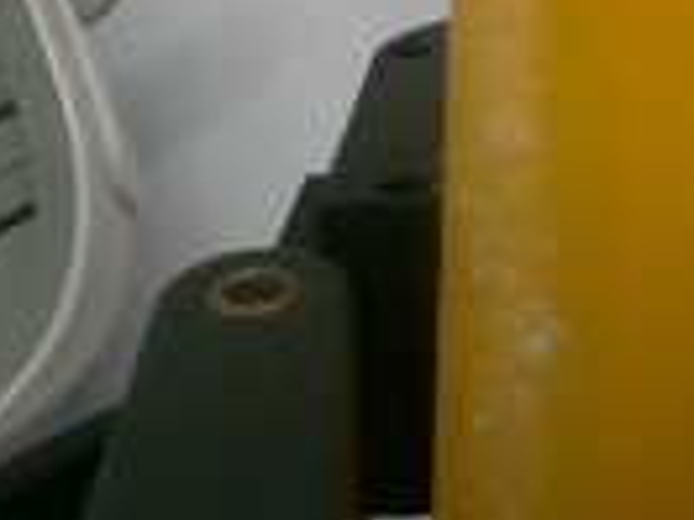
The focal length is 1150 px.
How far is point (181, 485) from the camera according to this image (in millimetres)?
66

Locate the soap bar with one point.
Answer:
(686,170)

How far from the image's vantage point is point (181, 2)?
0.229 m

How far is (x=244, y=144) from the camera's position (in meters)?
0.223

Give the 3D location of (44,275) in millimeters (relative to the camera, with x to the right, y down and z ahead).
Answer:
(-41, 2, 173)

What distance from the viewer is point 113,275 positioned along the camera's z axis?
18.2 cm

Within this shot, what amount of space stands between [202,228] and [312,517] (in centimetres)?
16.2

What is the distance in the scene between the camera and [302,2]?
0.743ft

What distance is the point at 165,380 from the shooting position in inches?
2.90

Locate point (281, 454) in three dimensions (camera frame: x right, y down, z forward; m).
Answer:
(-0.003, 0.011, 0.067)

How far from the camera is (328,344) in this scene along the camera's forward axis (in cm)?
7.6

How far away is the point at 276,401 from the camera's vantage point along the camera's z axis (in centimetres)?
7.1
